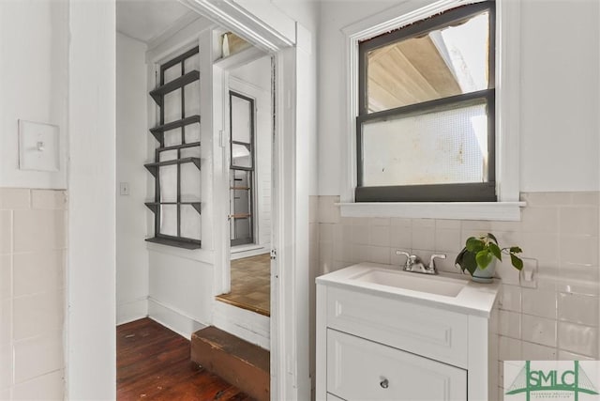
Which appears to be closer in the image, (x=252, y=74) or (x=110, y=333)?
(x=110, y=333)

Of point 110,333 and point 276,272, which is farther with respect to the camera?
point 276,272

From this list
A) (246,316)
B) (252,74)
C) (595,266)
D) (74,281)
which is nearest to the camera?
(74,281)

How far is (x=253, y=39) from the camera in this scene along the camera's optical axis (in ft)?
4.93

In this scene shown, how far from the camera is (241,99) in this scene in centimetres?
327

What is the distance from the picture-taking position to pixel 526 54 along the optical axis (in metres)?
1.21

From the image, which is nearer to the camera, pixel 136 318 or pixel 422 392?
pixel 422 392

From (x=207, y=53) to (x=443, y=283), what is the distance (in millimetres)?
2366

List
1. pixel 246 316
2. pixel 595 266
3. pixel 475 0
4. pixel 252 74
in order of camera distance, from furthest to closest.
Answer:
pixel 252 74
pixel 246 316
pixel 475 0
pixel 595 266

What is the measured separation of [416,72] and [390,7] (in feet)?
1.21

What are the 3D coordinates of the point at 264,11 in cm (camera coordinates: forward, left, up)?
(139, 17, 89)

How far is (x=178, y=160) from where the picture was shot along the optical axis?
2572mm

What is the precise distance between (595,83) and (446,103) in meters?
0.52

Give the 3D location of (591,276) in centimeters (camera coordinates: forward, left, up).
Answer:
(109, -107, -28)

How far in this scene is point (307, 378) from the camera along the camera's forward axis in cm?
165

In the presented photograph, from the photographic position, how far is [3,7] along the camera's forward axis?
0.70 meters

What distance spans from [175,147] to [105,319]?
208 centimetres

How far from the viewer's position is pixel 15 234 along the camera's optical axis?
0.72m

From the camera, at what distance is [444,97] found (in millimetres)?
1466

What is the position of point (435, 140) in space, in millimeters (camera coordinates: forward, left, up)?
(1500, -687, 304)

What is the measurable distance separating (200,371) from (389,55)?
91.9 inches

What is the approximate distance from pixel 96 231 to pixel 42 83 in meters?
0.40

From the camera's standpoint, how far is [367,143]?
172 cm
